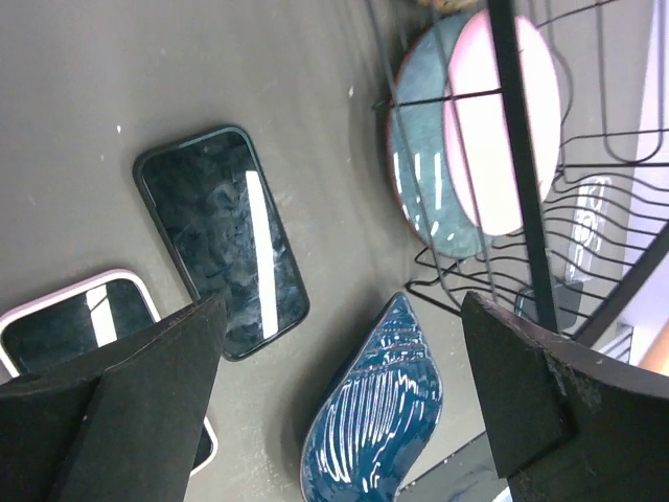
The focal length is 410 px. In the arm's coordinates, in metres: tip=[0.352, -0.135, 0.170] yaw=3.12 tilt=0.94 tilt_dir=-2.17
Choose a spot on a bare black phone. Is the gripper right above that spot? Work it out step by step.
Bare black phone: at (221, 241)
Going straight down, the gripper lands at: (214, 259)
Offset right in the image ≈ 0.005 m
Offset up in the image ≈ 0.012 m
Image right, in the arm's axes = (cos(yaw), sin(yaw)) = (cos(3.12), sin(3.12)) = (-1.000, 0.022)
Image up, in the arm's axes = (-sin(yaw), cos(yaw)) = (-0.022, -1.000)
Move = offset right × image right + offset up × image up = 0.005 × (-1.000, 0.022) + 0.012 × (-0.022, -1.000) = (-0.005, -0.012) m
New position = tip + move = (0.352, -0.135) + (-0.005, -0.012) = (0.347, -0.147) m
Length of the move = √((-0.005)² + (-0.012)²) = 0.013 m
Lined up (within 0.02 m)? 0.013 < 0.02, so yes
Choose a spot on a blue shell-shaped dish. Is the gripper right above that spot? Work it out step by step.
Blue shell-shaped dish: at (375, 419)
Going straight down, the gripper lands at: (214, 259)
Offset right in the image ≈ 0.137 m
Offset up in the image ≈ -0.157 m
Image right, in the arm's axes = (cos(yaw), sin(yaw)) = (cos(3.12), sin(3.12)) = (-1.000, 0.022)
Image up, in the arm's axes = (-sin(yaw), cos(yaw)) = (-0.022, -1.000)
Move = offset right × image right + offset up × image up = 0.137 × (-1.000, 0.022) + (-0.157) × (-0.022, -1.000) = (-0.134, 0.160) m
New position = tip + move = (0.352, -0.135) + (-0.134, 0.160) = (0.218, 0.025) m
Length of the move = √((-0.134)² + 0.160²) = 0.209 m
Lined up (within 0.02 m)? 0.209 ≥ 0.02, so no
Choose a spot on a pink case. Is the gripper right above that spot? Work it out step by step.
Pink case: at (73, 318)
Going straight down, the gripper lands at: (214, 259)
Offset right in the image ≈ -0.079 m
Offset up in the image ≈ -0.025 m
Image right, in the arm's axes = (cos(yaw), sin(yaw)) = (cos(3.12), sin(3.12)) = (-1.000, 0.022)
Image up, in the arm's axes = (-sin(yaw), cos(yaw)) = (-0.022, -1.000)
Move = offset right × image right + offset up × image up = -0.079 × (-1.000, 0.022) + (-0.025) × (-0.022, -1.000) = (0.080, 0.023) m
New position = tip + move = (0.352, -0.135) + (0.080, 0.023) = (0.432, -0.112) m
Length of the move = √(0.080² + 0.023²) = 0.083 m
Lined up (within 0.02 m)? 0.083 ≥ 0.02, so no
